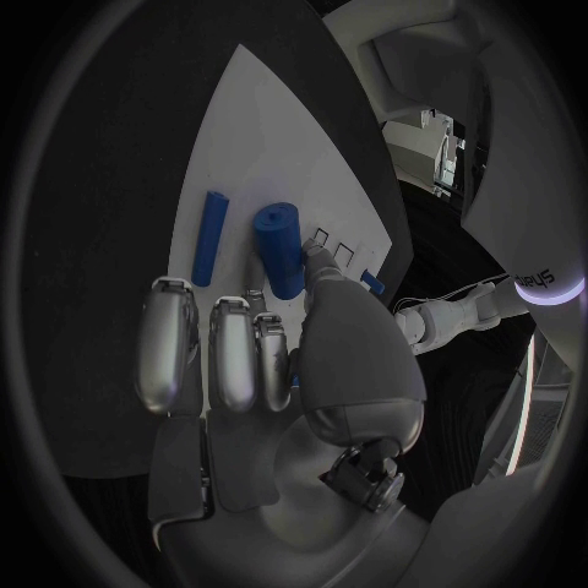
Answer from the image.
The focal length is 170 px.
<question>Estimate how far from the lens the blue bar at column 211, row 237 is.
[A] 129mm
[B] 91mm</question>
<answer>B</answer>
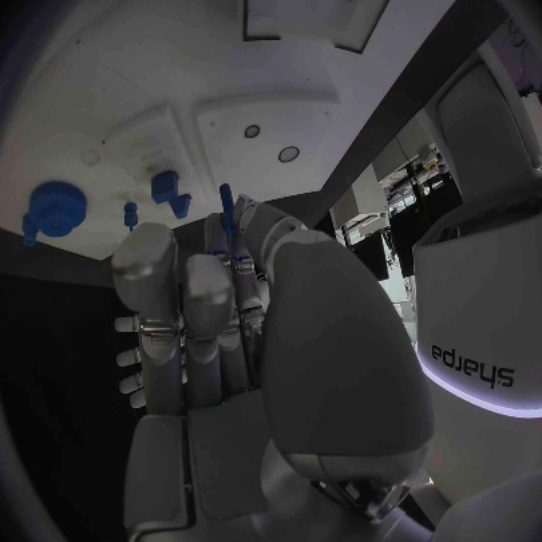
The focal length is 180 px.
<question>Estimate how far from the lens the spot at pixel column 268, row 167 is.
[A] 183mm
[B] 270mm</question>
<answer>A</answer>
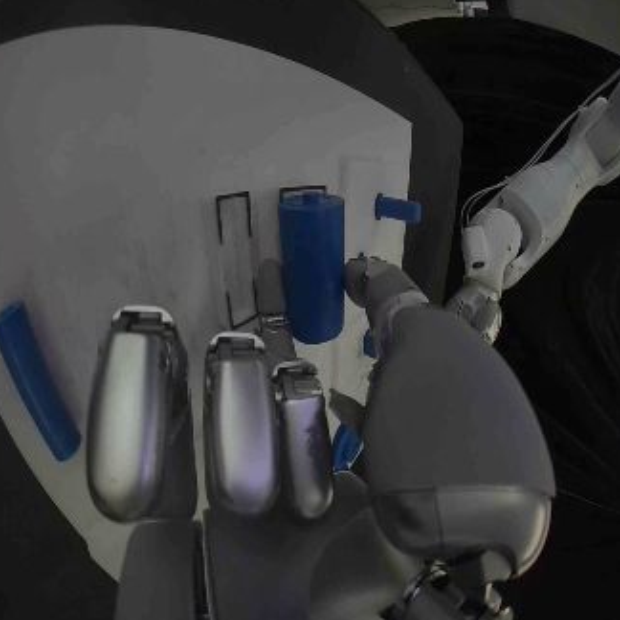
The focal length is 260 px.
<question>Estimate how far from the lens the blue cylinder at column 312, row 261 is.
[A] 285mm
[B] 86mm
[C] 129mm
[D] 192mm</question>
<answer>C</answer>
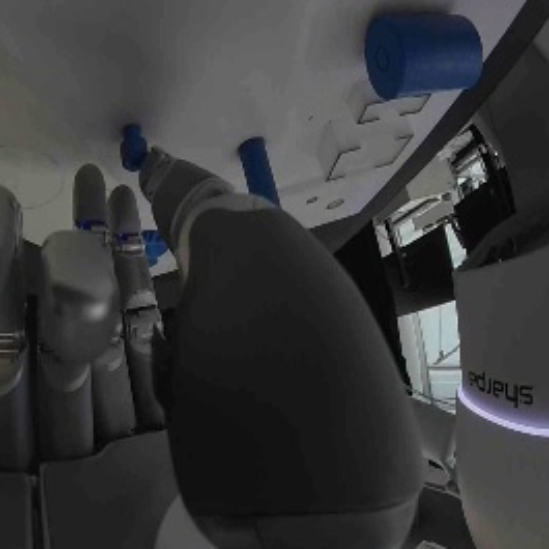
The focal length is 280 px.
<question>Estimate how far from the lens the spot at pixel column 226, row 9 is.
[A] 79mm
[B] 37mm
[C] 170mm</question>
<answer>A</answer>
